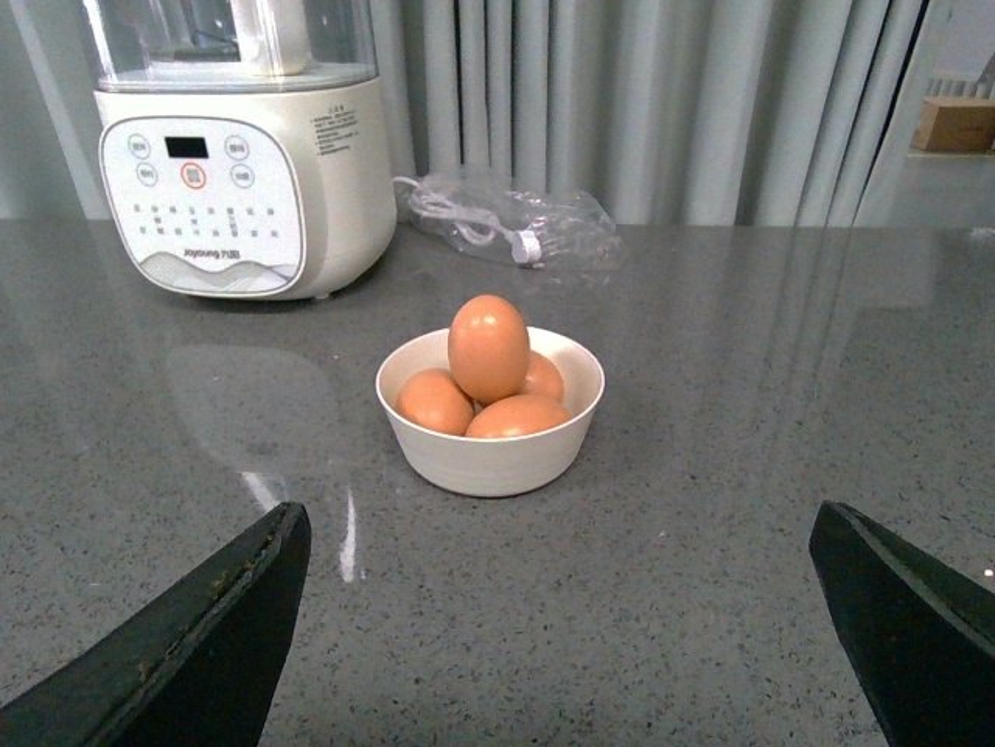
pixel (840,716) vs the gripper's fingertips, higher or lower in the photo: lower
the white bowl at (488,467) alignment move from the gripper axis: 1.4cm left, 11.0cm down
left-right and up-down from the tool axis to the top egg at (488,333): 1.4cm left, 6.2cm down
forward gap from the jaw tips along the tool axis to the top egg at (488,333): 19.7cm
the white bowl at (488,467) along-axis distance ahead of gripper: 15.4cm
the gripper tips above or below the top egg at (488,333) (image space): below
